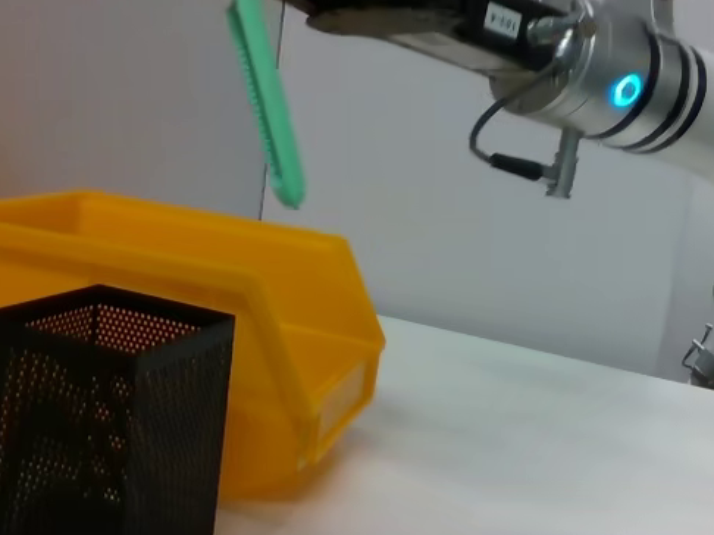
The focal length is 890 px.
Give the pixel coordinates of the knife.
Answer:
(262, 74)

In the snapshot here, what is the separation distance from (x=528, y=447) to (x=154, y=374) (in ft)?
1.04

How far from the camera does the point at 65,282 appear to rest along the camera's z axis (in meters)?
0.45

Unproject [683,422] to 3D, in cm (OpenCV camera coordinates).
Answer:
(24.3, 11.5, 66.5)

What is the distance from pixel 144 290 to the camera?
17.20 inches

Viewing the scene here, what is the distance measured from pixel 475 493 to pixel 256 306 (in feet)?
0.58

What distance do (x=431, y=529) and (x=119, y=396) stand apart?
0.645 feet

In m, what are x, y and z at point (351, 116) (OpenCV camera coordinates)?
(-0.005, -0.147, 0.870)

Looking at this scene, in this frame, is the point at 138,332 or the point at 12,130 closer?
the point at 138,332

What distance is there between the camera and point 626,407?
0.68 metres

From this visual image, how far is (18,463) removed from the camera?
0.34 m

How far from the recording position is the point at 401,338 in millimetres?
788

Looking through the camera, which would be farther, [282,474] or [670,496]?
[670,496]

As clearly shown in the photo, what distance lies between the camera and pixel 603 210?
81.3cm

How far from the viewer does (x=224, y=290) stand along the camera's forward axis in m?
0.42

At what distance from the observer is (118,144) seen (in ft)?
2.19

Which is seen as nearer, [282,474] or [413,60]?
[282,474]

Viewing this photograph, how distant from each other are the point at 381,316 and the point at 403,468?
34.8 cm

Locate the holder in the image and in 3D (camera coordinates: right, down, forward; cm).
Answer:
(93, 449), at (-9.6, 6.6, 33.0)
